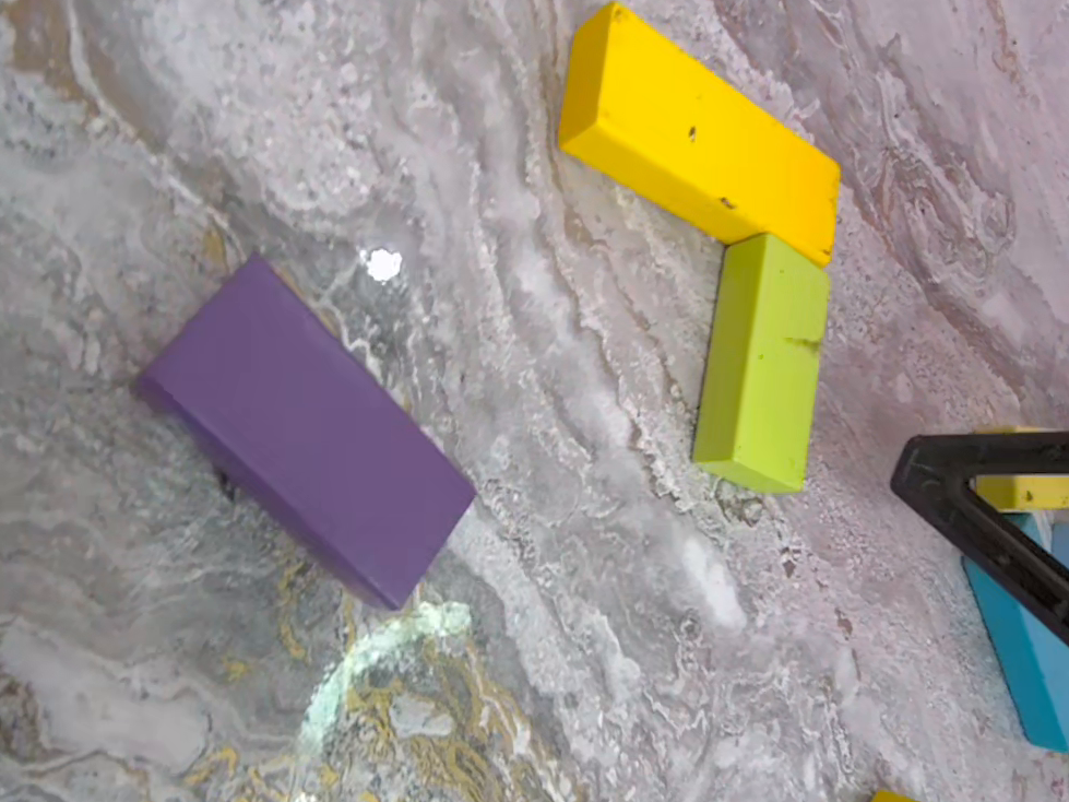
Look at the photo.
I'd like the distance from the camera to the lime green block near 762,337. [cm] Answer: 19.6 centimeters from the camera.
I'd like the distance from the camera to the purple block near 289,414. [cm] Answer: 12.9 centimeters from the camera.
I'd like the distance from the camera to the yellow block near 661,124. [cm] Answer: 17.6 centimeters from the camera.
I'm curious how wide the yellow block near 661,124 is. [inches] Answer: Just about 1.4 inches.
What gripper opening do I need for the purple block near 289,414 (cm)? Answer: The purple block near 289,414: about 2.9 centimeters.
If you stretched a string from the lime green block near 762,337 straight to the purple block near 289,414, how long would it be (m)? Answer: Looks like 0.132 meters.
